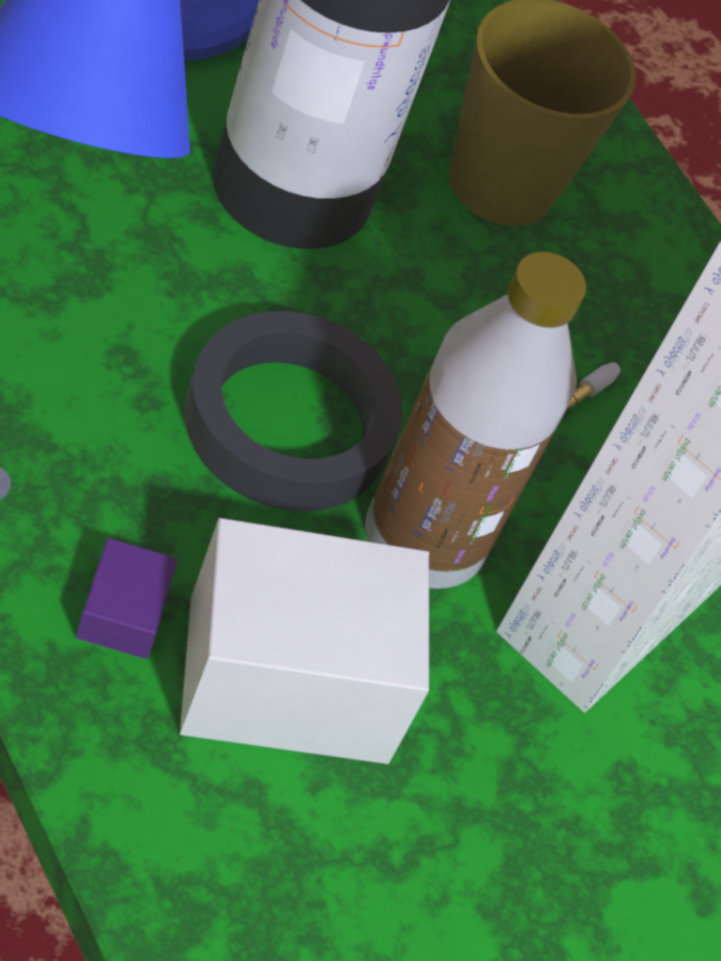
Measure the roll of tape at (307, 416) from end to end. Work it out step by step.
True span ≈ 10.2 cm
Opposite edges: (193, 371), (390, 450)
Span in pixels = sqrt((390 - 193)^2 + (450 - 371)^2) = 212 px
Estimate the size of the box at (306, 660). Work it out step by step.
True span ≈ 9.7 cm
Opposite edges: (294, 750), (324, 535)
Span in pixels = sqrt((324 - 294)^2 + (750 - 535)^2) = 217 px
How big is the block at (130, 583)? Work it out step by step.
True span ≈ 4.7 cm
Opposite edges: (111, 648), (141, 548)
Span in pixels = sqrt((141 - 111)^2 + (648 - 548)^2) = 104 px
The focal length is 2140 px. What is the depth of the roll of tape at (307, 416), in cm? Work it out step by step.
Distance = focal length * true span / span in pixels = 2140 * 10.2 / 212 = 103.0 cm
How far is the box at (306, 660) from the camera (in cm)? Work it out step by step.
Distance = focal length * true span / span in pixels = 2140 * 9.7 / 217 = 95.7 cm
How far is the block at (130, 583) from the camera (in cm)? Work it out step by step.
Distance = focal length * true span / span in pixels = 2140 * 4.7 / 104 = 96.7 cm
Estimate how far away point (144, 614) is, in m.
0.941
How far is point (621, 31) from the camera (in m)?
2.649
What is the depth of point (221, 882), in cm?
90.3
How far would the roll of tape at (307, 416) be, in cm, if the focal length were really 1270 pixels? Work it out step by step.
Distance = focal length * true span / span in pixels = 1270 * 10.2 / 212 = 61.1 cm
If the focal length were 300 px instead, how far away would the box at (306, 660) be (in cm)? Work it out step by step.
Distance = focal length * true span / span in pixels = 300 * 9.7 / 217 = 13.4 cm
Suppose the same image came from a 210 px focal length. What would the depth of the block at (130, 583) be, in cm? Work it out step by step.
Distance = focal length * true span / span in pixels = 210 * 4.7 / 104 = 9.5 cm
